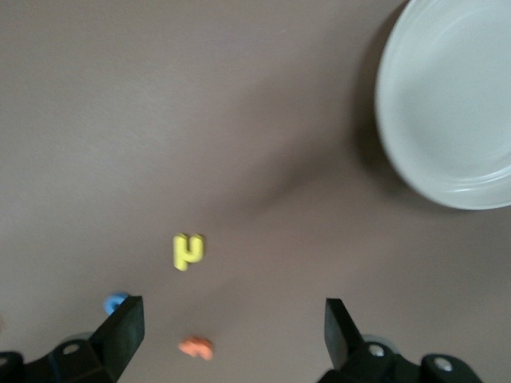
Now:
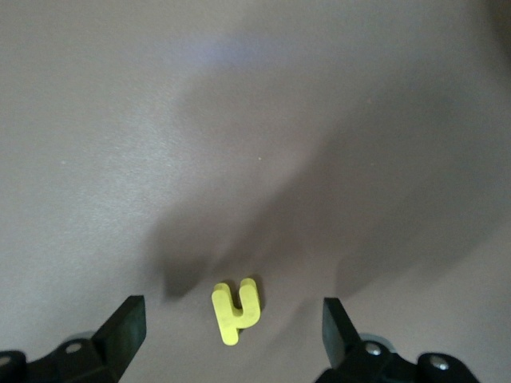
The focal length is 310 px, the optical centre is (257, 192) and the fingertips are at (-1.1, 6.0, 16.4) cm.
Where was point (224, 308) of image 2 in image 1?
[180, 247]
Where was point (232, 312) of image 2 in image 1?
[184, 251]
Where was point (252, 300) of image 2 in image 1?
[199, 248]
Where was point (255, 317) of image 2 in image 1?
[198, 258]
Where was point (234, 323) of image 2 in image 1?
[184, 257]
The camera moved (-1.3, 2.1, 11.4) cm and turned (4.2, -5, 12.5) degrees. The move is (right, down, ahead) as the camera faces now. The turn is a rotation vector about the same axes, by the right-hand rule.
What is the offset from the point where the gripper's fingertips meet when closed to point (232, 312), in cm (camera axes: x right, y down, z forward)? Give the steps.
In image 1: (184, 251)
Lens distortion: small, but there's too little parallax to triangulate reliably
Depth by eye: about 16.4 cm
Right of the camera = (x - centre x) * depth / focal length = (232 - 257) * 16.4 / 310 = -1.3 cm
Down from the camera = (y - centre y) * depth / focal length = (312 - 192) * 16.4 / 310 = 6.3 cm
From the fingertips = (right, down, depth) - fingertips = (-1.3, 6.3, 16.4) - (-1.1, 6.0, 16.4) = (-0.2, 0.3, 0.0) cm
Between the fingers? yes
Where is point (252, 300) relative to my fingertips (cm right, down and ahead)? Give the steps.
In image 1: (199, 248)
Lens distortion: small
Without the rotation = (199, 248) rotated by (-4.2, 5, -12.5) degrees = (242, 279)
Disparity in y = 279 - 300 = -21 px
Pixels from centre = 279 - 192 = 87 px
Depth = (focal length * move down - pixels from centre * move ahead) / disparity = (310 * 2.1 - 87 * 11.4) / (-21) = (651 - 991.8) / (-21) = -340.8 / (-21) = 16.2 cm
Right of the camera = (x - centre x) * depth / focal length = (252 - 257) * 16.2 / 310 = -0.3 cm
Down from the camera = (y - centre y) * depth / focal length = (300 - 192) * 16.2 / 310 = 5.6 cm
From the fingertips = (right, down, depth) - fingertips = (-0.3, 5.6, 16.2) - (-1.1, 6.0, 16.4) = (0.8, -0.4, -0.2) cm
Between the fingers? yes
